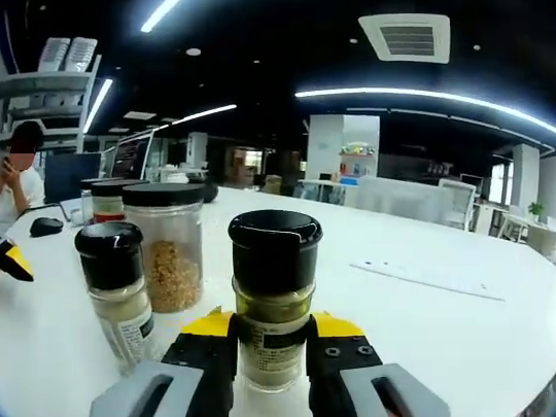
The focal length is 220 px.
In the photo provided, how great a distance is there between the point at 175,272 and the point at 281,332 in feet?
0.461

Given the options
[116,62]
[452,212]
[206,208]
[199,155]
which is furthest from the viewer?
[199,155]

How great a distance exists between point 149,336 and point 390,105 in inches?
204.86

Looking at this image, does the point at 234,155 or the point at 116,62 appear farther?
the point at 234,155

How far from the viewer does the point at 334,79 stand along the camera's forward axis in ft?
10.084

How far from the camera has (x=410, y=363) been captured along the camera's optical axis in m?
0.124

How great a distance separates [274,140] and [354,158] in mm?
2345

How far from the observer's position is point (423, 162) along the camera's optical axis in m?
4.137

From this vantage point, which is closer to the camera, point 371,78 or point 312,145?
point 371,78

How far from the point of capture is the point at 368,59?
2210mm

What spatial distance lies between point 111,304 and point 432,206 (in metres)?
1.034

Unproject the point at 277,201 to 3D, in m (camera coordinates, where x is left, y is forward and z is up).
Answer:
(0.002, 0.922, 0.031)

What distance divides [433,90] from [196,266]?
3.959 metres

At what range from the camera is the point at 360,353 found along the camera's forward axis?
0.067m

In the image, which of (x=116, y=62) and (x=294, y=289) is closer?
(x=294, y=289)

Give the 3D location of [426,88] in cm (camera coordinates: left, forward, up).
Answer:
(-238.6, 245.9, 192.7)

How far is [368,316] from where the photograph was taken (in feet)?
0.657

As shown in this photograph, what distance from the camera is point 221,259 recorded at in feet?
1.055

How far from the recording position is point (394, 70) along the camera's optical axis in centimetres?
230.4

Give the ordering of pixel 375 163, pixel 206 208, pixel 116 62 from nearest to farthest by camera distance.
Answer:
pixel 206 208 < pixel 116 62 < pixel 375 163

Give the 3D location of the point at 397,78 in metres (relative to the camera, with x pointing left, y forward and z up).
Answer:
(-1.846, 2.512, 1.986)

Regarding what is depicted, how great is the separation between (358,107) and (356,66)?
2.192 metres

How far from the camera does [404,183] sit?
863mm
